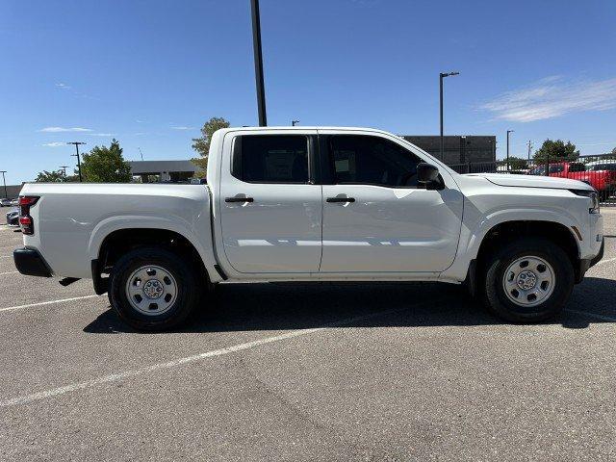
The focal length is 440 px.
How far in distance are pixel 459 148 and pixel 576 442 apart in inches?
1856

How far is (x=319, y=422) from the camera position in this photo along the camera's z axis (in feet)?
8.98

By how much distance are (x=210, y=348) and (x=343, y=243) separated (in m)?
1.57

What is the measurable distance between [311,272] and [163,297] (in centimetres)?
151

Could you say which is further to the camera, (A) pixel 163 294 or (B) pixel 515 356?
(A) pixel 163 294

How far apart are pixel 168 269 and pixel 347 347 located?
1889 mm

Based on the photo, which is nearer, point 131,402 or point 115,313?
point 131,402

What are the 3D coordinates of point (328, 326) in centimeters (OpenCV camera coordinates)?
(21, 96, 442)

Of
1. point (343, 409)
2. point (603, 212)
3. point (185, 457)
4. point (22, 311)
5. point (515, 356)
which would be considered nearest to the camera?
point (185, 457)

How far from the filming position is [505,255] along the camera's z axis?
14.1ft

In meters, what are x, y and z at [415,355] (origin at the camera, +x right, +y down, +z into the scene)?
(0.89, 1.04, 3.65)

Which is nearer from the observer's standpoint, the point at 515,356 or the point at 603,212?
the point at 515,356

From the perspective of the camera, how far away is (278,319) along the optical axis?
474 centimetres

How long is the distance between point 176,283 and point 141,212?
0.77 meters

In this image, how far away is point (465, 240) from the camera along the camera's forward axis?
4.28 metres

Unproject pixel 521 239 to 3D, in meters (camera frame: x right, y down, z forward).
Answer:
(2.10, 0.08, 4.33)

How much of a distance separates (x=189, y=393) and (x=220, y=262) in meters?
1.46

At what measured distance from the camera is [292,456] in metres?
2.41

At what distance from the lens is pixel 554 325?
14.1 ft

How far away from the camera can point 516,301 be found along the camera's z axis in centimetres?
437

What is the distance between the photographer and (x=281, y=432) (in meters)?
2.64

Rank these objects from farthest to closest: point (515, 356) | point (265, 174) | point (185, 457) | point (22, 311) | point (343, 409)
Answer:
point (22, 311) > point (265, 174) > point (515, 356) > point (343, 409) > point (185, 457)

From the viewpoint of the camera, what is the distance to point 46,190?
14.0 feet
